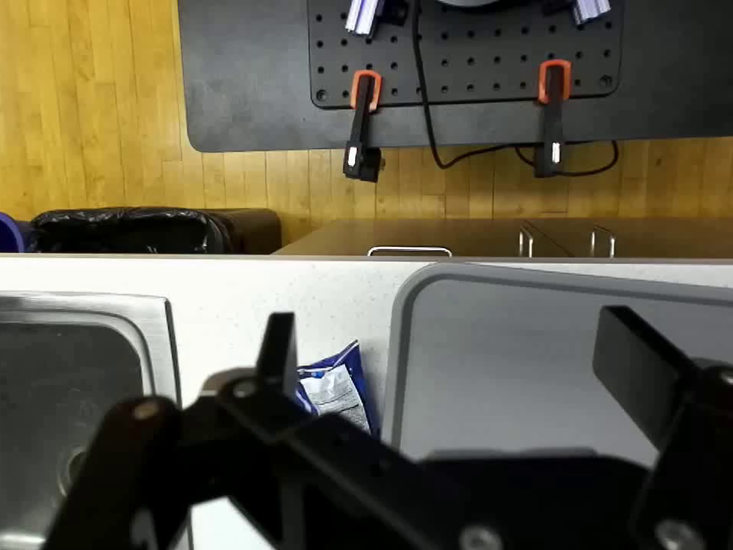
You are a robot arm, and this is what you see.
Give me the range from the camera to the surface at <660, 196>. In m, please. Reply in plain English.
From where the picture was taken, the surface at <660, 196> is about 1.351 m away.
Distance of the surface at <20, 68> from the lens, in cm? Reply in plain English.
The camera sees the surface at <20, 68> at a depth of 153.3 cm.
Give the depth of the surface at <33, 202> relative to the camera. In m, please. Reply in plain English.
The camera is separated from the surface at <33, 202> by 1.612 m.
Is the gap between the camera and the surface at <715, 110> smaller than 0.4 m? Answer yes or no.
no
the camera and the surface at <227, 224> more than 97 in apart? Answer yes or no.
no
